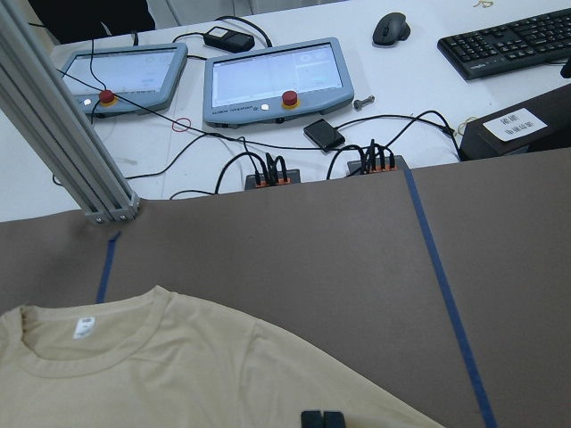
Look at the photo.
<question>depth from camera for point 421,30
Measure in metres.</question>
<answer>0.942</answer>
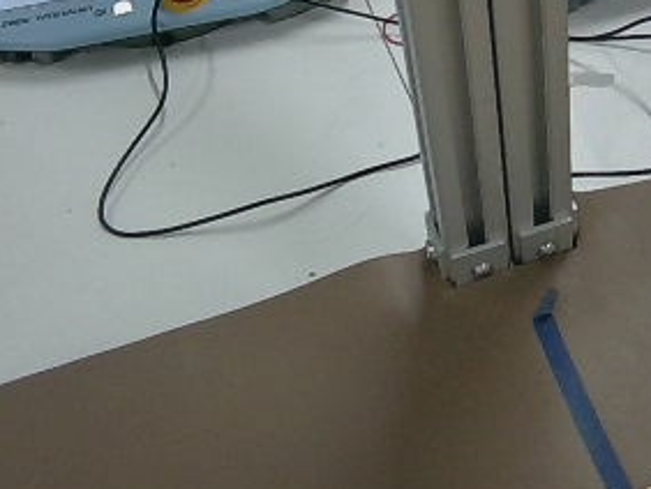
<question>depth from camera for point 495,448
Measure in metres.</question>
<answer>0.448</answer>
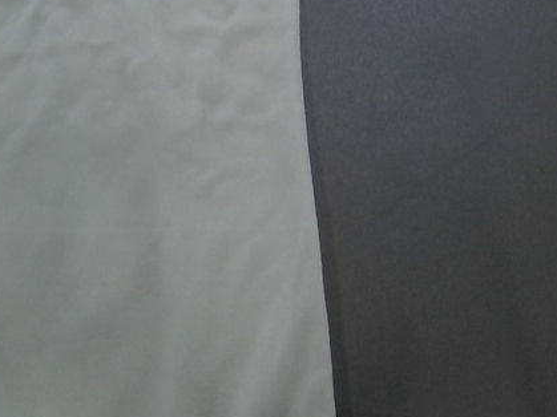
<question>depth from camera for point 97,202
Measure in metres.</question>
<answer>0.206</answer>
